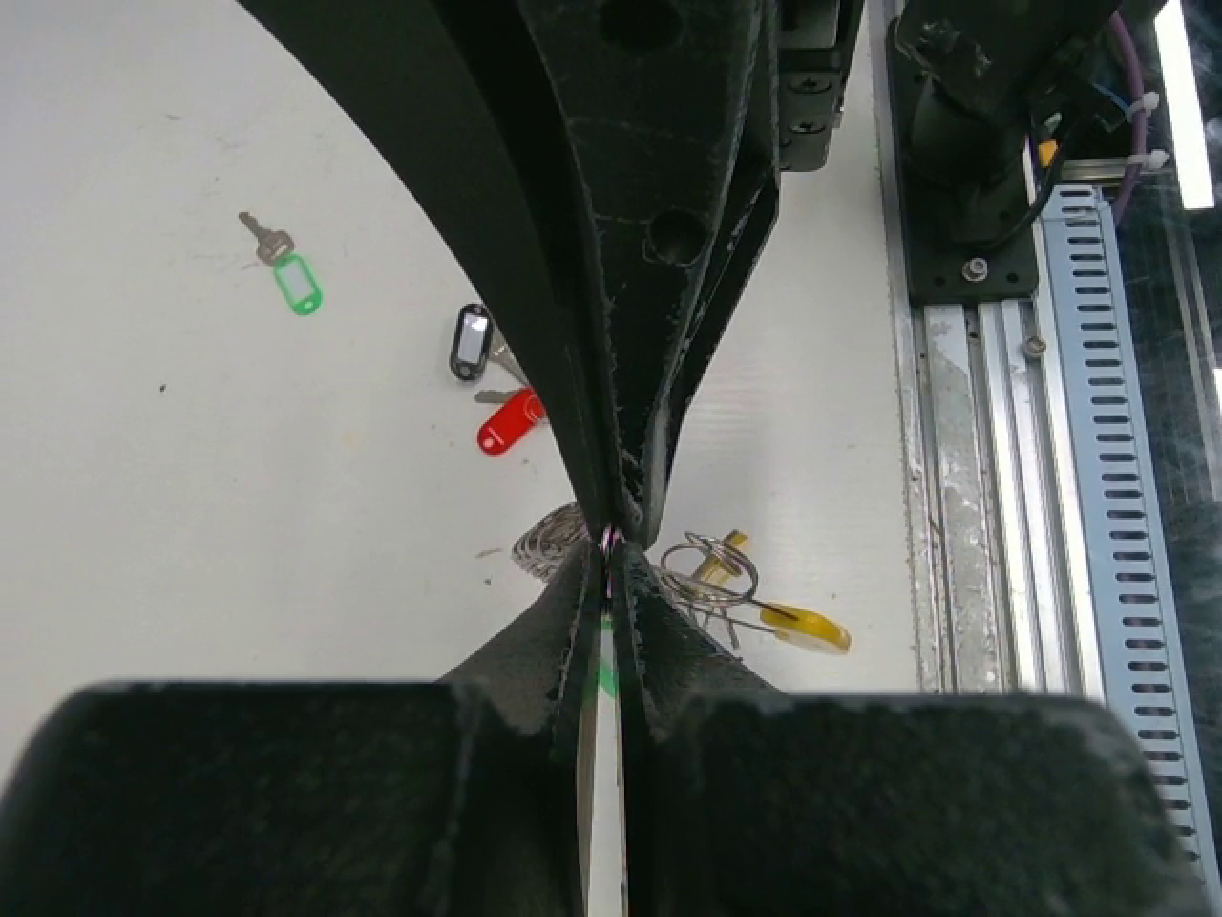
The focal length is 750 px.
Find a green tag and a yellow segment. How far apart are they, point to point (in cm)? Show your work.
Green tag: pixel (294, 277), depth ≈ 49.7 cm
Yellow segment: pixel (804, 629), depth ≈ 39.5 cm
Gap in the image plane ≈ 37.8 cm
Depth gap = 49.7 - 39.5 = 10.2 cm
Straight-line distance = √(gap in the image plane² + depth gap²) = √(37.8² + 10.2²) = 39.2 cm
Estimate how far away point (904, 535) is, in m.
0.400
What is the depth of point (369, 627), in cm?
43.0
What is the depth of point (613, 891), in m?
0.377
